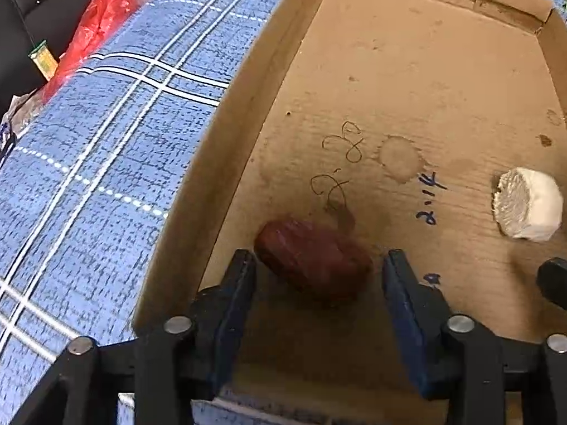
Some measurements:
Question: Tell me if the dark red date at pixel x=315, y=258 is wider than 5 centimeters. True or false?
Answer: False.

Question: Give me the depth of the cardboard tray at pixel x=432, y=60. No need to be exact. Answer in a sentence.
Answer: The depth of the cardboard tray at pixel x=432, y=60 is 21 centimeters.

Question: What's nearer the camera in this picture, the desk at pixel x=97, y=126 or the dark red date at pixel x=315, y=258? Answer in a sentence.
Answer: Measured from the camera, the closer of the desk at pixel x=97, y=126 and the dark red date at pixel x=315, y=258 is the dark red date.

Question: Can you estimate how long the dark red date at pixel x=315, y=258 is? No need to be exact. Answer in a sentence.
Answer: Lengthwise, the dark red date at pixel x=315, y=258 comes in at around 4 centimeters.

